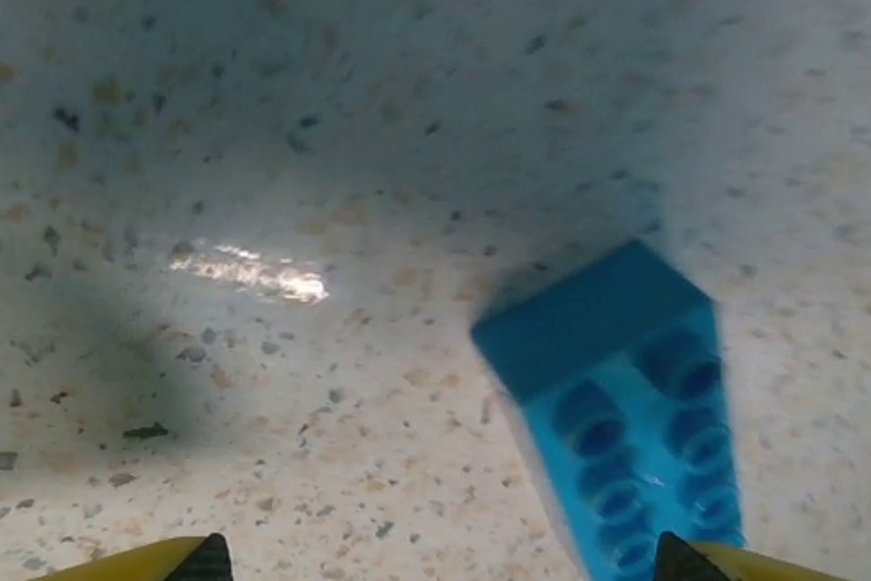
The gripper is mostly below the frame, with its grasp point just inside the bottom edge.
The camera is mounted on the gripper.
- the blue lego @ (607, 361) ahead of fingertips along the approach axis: 1.8cm
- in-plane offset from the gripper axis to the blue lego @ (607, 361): right by 2.2cm; up by 2.1cm
